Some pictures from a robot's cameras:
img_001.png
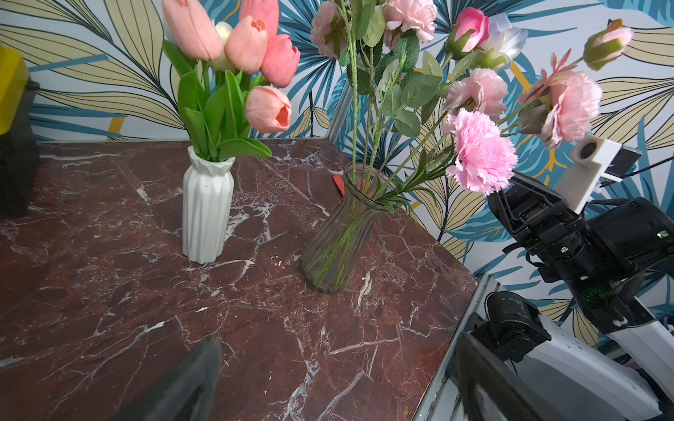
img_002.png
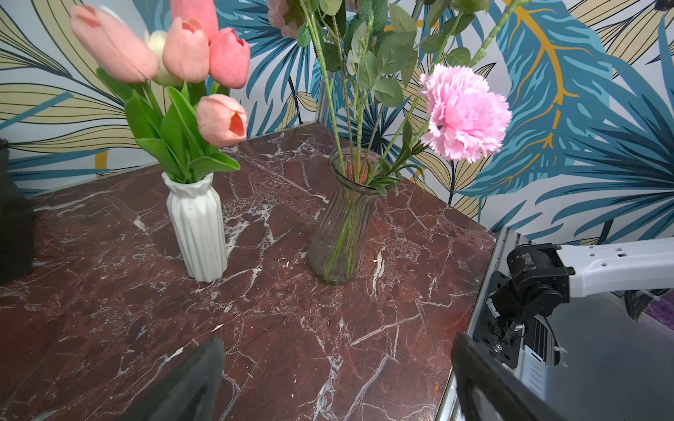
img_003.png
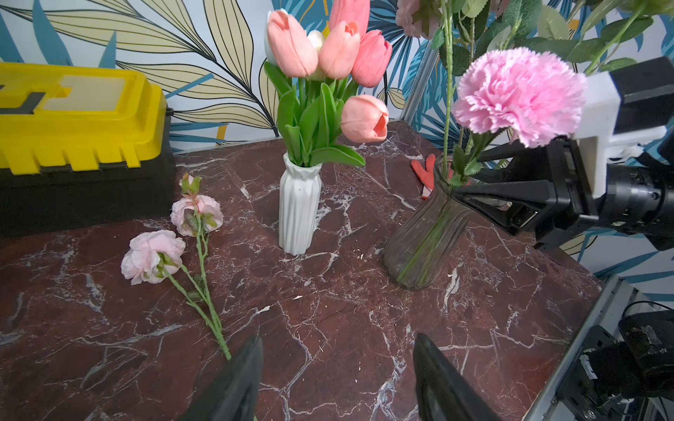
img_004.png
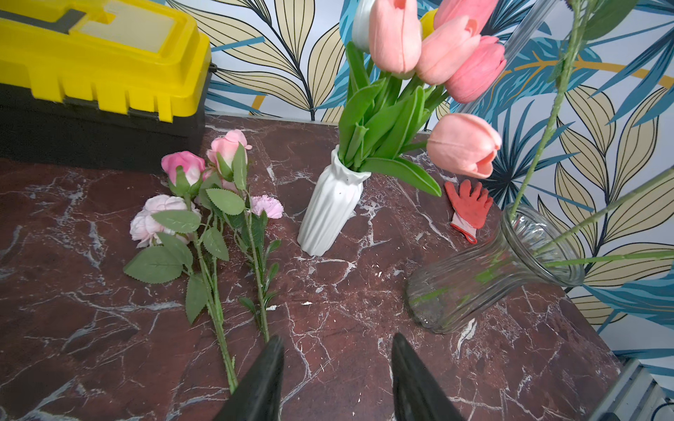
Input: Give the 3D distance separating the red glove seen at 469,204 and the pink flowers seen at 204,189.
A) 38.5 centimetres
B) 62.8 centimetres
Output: B
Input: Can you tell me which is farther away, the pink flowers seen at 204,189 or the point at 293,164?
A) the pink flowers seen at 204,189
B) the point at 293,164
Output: B
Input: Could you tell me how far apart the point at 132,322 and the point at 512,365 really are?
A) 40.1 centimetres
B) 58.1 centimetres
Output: B
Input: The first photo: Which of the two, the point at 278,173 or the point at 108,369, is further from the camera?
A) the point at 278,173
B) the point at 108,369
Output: A
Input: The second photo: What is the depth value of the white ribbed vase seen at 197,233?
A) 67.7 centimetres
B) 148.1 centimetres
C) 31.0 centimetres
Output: C
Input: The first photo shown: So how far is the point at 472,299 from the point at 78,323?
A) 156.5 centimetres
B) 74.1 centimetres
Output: B
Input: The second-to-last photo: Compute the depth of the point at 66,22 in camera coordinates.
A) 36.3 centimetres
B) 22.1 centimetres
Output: A
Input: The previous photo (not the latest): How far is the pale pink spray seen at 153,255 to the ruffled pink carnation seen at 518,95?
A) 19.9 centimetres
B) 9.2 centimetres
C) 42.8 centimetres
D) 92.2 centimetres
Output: C
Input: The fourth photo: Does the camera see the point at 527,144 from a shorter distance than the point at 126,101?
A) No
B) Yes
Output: A
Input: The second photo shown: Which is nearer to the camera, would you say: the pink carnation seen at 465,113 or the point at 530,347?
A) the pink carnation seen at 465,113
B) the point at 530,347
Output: A
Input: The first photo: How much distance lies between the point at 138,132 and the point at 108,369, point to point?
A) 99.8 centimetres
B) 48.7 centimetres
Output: B
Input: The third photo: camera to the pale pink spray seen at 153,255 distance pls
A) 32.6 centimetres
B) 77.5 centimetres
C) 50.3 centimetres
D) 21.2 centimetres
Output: A
